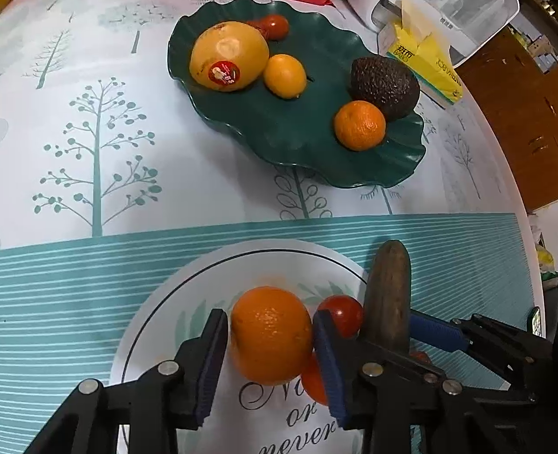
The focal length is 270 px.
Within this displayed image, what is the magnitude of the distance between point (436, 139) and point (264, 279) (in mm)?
286

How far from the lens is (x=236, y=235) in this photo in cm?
15.4

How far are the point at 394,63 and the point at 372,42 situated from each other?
20.1 centimetres

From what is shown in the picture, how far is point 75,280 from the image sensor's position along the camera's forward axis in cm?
11.1

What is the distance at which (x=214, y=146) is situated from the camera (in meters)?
0.17

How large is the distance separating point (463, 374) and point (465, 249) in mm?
130

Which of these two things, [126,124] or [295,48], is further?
[295,48]

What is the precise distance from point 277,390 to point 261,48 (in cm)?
21.5

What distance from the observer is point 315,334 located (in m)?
0.11

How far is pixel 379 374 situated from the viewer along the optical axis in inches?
2.82

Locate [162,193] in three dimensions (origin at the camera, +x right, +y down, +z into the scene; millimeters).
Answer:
(-66, -20, 145)

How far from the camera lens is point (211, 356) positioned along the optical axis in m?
0.08

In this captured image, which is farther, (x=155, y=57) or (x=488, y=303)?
(x=488, y=303)

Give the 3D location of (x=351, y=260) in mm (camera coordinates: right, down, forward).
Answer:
(49, 22, 178)

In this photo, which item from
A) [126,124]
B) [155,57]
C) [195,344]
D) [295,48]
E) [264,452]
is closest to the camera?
[195,344]

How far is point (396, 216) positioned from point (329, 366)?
6.34 inches

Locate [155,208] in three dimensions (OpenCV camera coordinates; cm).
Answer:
(-6.8, -1.1, 14.0)

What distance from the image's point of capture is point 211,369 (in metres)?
0.08

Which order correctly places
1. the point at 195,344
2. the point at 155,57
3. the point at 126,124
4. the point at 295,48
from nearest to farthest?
1. the point at 195,344
2. the point at 126,124
3. the point at 155,57
4. the point at 295,48

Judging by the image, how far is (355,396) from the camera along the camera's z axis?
6.7 centimetres

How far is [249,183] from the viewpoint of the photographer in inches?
6.62

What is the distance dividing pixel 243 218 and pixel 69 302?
110 mm

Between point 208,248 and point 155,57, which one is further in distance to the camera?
point 155,57
